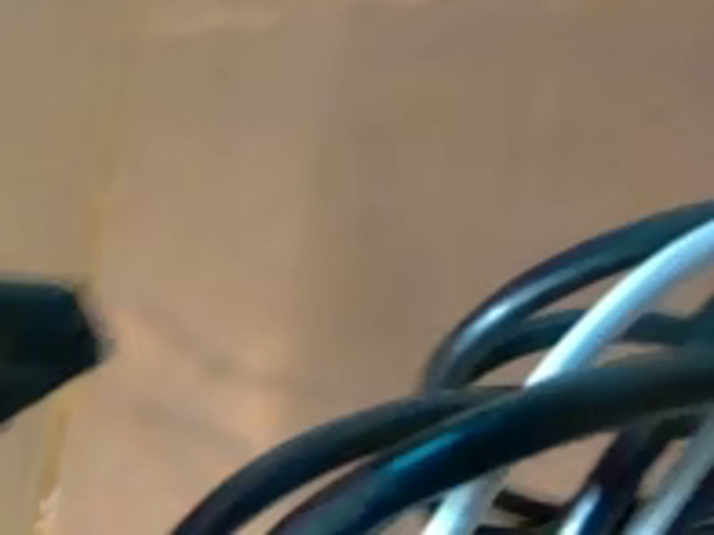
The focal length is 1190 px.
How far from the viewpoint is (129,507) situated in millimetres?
763

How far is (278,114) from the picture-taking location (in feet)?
2.13

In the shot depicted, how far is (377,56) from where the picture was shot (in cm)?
55.7

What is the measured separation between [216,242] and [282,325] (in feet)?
0.36

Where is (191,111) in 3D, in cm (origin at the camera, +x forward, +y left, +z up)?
(76.7, 10.8, 9.9)

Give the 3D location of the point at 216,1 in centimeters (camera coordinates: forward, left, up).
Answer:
(75.7, 9.0, 16.6)

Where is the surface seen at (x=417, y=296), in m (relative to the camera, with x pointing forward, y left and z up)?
(0.493, -0.024, -0.013)

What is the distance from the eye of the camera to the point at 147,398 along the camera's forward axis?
75.6cm

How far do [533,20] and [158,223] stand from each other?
0.40 meters

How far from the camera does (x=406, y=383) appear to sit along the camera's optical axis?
48.8cm

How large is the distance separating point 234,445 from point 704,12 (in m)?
0.35

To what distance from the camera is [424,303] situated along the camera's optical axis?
0.49m

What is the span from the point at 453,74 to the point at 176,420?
313mm

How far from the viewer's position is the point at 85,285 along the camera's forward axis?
3.030ft

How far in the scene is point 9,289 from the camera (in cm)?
17.3

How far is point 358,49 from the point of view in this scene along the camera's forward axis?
577mm
